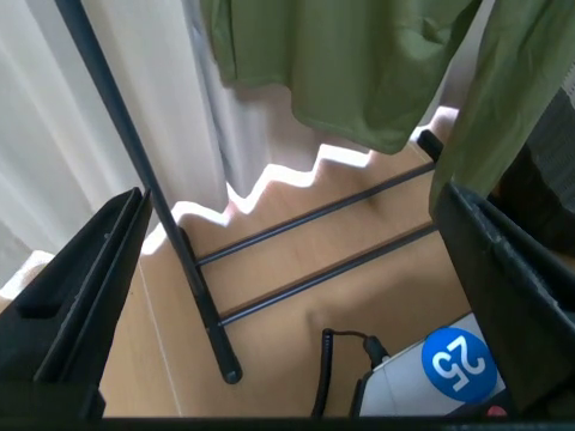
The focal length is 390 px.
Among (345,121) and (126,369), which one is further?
(126,369)

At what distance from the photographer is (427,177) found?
105.6 centimetres

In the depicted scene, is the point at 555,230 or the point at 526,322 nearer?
the point at 526,322

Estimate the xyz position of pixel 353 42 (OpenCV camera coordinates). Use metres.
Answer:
(0.083, -0.222, 0.506)

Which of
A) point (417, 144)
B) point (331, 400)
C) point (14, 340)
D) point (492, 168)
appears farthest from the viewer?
point (417, 144)

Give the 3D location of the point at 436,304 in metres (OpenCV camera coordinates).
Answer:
(0.320, 0.193, 0.872)

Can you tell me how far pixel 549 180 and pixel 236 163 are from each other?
0.662m

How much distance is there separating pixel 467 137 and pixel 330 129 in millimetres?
204

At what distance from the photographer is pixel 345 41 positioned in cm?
50.8

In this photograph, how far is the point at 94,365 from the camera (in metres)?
0.115

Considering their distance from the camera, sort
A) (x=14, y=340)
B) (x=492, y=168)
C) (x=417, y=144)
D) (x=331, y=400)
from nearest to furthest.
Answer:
(x=14, y=340)
(x=492, y=168)
(x=331, y=400)
(x=417, y=144)

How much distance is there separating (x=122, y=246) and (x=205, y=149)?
2.321ft

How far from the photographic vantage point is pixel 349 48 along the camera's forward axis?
51.4 centimetres

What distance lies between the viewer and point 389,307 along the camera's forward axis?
86.7 centimetres

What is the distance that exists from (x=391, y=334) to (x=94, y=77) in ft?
2.368

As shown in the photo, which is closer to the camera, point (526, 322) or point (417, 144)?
point (526, 322)

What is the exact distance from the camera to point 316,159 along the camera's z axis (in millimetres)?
1078

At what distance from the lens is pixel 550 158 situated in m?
0.831

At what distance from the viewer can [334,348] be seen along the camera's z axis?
817 millimetres

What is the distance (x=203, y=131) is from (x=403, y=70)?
0.413 meters

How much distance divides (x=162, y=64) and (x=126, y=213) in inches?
23.15

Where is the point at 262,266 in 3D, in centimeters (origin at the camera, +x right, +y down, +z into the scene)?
(-6.1, 11.7, 91.7)

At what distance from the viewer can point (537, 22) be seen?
0.381 m
